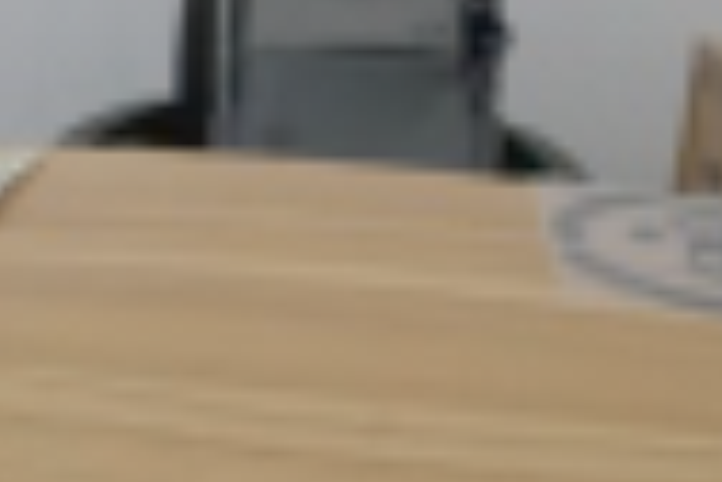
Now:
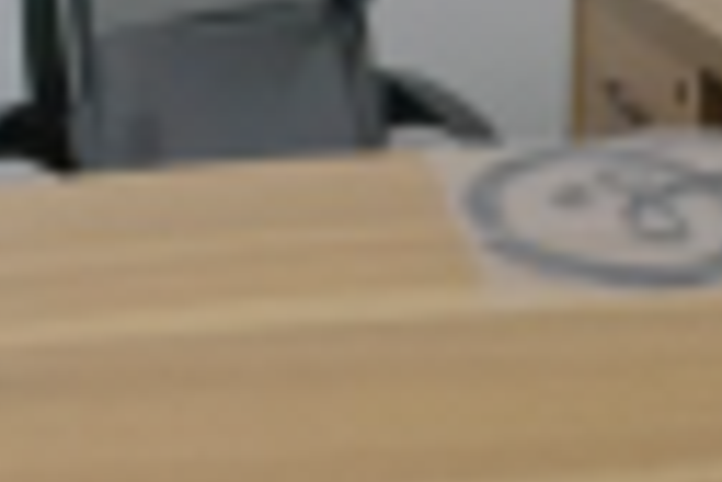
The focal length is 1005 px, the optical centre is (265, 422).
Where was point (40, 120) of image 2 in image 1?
[184, 116]
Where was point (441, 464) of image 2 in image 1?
[496, 398]
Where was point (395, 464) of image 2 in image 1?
[459, 393]
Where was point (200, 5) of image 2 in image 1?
[347, 35]
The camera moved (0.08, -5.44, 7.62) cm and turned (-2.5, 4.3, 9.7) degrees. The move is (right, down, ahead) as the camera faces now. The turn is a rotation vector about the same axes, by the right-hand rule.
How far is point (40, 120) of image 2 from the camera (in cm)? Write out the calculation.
Match in image 1: (184, 116)
Lens distortion: too large to triangulate
Depth ≈ 118.2 cm
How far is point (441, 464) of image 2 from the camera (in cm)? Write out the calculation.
Match in image 1: (496, 398)
Lens distortion: small
Corrected for the turn = (496, 398) rotated by (2.5, -4.3, -9.7) degrees = (408, 323)
Parallax in y = 323 - 464 = -141 px
Pixels from centre = 323 - 422 = -99 px
Depth = (focal length * move down - pixels from centre * move ahead) / parallax = (1005 * (-5.44) - (-99) * 7.62) / (-141) = (-5467.2 - (-754.38)) / (-141) = -4712.82 / (-141) = 33.4 cm
